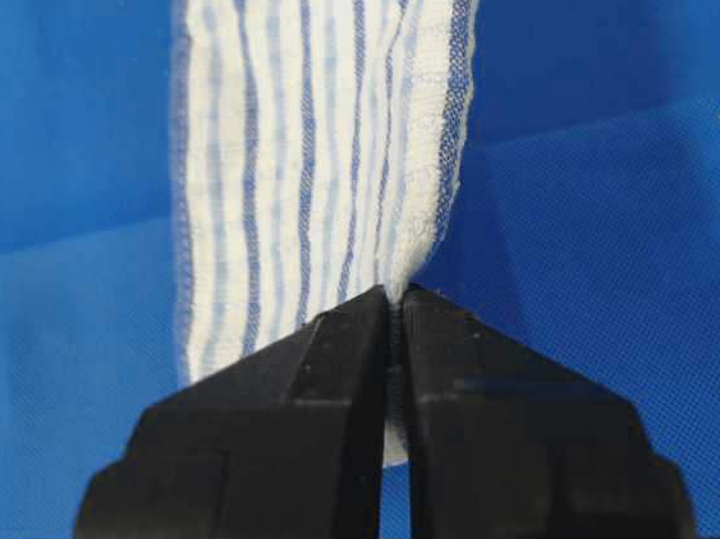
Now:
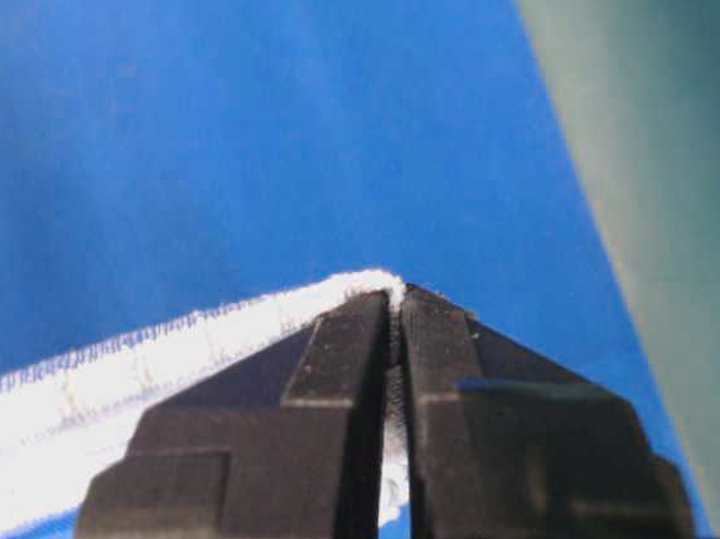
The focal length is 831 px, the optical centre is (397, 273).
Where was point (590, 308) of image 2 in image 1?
out of view
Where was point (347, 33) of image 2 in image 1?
out of view
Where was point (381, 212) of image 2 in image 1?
out of view
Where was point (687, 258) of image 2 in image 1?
out of view
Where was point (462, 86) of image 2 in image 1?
out of view
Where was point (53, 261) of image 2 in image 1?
out of view
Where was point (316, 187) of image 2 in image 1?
out of view
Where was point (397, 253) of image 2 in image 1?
out of view
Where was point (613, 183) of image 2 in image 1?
out of view
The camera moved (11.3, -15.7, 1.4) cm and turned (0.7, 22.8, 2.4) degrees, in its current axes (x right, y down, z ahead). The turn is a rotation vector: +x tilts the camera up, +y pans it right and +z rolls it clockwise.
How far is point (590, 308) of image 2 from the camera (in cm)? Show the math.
In image 1: out of view, so can't triangulate
Depth: about 33.5 cm
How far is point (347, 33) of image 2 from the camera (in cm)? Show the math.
In image 1: out of view, so can't triangulate
Depth: about 35.1 cm
